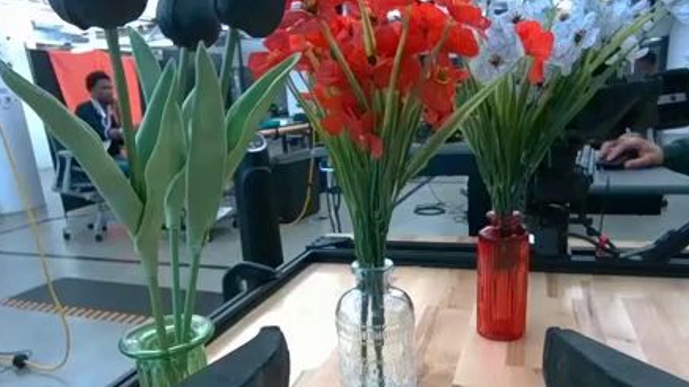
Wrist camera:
the red vase at pixel x=502, y=247 width estimate: 46 millimetres.
larger camera distance the red vase at pixel x=502, y=247 or the stem at pixel x=132, y=161: The red vase.
Euclidean the stem at pixel x=132, y=161–the red vase at pixel x=502, y=247: 328 millimetres.
